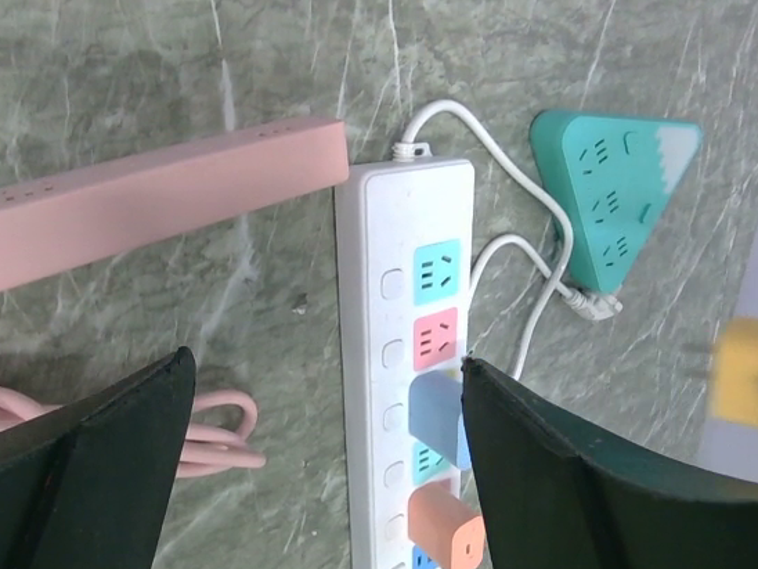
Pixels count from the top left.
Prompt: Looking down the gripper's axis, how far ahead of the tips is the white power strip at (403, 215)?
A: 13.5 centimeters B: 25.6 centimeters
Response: A

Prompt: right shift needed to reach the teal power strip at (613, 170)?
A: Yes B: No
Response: A

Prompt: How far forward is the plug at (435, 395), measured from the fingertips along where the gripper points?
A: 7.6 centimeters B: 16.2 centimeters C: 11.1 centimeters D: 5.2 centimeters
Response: A

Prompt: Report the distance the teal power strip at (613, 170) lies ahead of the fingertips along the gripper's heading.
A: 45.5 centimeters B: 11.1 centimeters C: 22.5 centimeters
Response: C

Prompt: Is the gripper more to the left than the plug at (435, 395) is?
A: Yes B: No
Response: A

